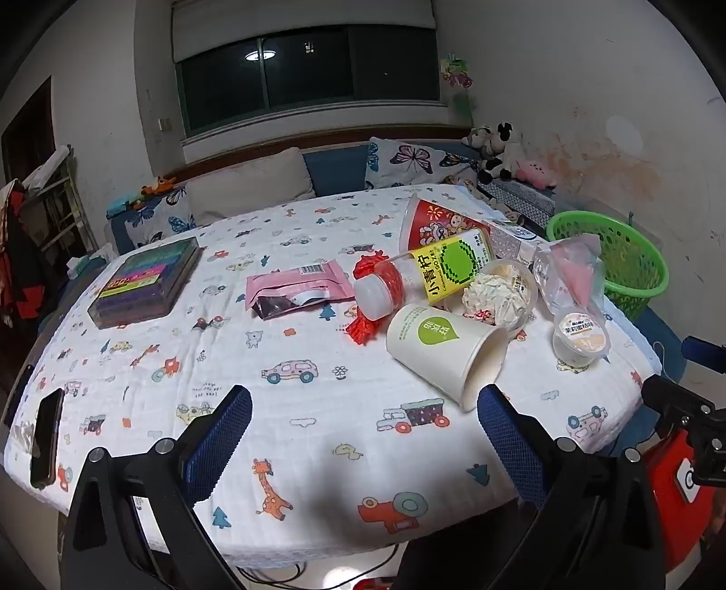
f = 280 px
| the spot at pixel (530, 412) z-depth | 0.191 metres |
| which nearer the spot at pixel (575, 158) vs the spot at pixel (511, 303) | The spot at pixel (511, 303) |
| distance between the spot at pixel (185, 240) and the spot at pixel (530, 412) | 0.599 metres |
